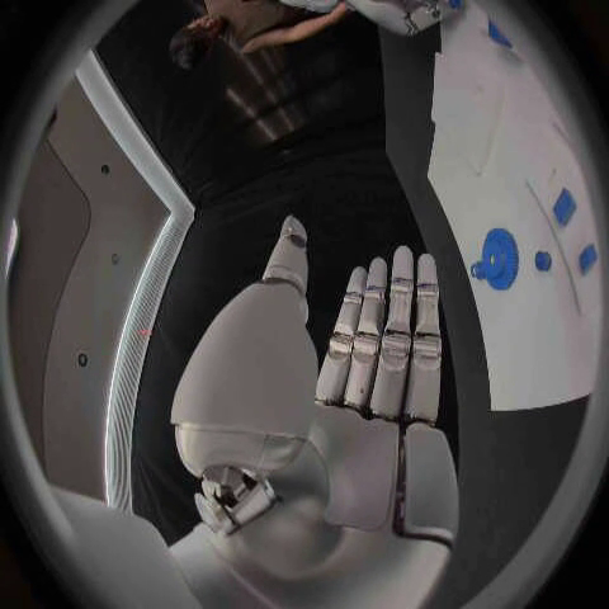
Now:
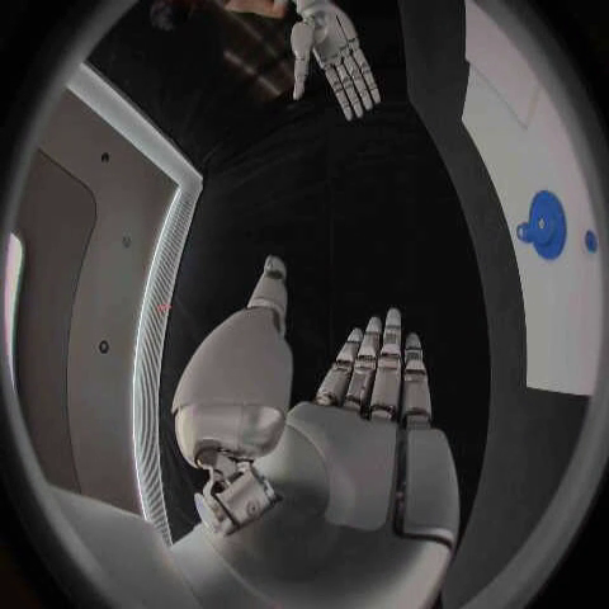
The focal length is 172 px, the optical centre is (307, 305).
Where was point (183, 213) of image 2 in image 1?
[172, 242]
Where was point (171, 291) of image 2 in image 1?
[154, 317]
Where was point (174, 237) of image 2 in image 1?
[161, 264]
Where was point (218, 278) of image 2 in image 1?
[199, 322]
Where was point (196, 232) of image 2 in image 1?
[183, 264]
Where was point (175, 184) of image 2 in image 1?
[167, 211]
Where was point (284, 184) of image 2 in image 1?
[272, 238]
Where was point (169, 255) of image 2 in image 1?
[155, 281]
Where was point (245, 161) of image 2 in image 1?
[237, 201]
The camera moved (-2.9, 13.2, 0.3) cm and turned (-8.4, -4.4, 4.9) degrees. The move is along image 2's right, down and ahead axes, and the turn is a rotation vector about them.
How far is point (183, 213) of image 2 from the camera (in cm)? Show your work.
Match in image 1: (172, 242)
Lens distortion: too large to triangulate
Depth by eye ~ 133.8 cm
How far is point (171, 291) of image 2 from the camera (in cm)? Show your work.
Match in image 1: (154, 317)
Lens distortion: too large to triangulate
Depth by eye ~ 127.1 cm
